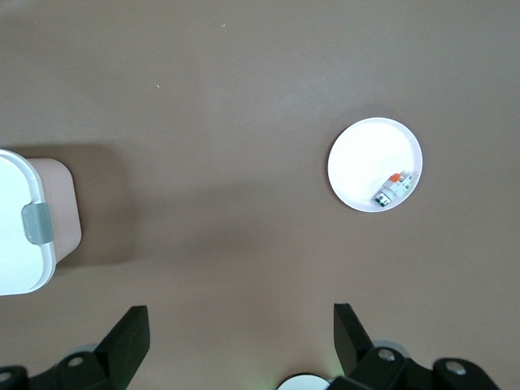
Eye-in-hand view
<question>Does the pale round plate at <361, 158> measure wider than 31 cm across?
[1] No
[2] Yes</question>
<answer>1</answer>
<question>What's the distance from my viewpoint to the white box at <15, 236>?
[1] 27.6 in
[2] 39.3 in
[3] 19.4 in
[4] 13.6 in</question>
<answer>3</answer>
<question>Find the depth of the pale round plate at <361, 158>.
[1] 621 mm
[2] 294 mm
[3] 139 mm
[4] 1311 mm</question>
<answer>1</answer>
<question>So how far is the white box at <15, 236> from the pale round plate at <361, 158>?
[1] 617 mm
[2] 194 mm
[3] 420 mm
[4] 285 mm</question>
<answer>1</answer>
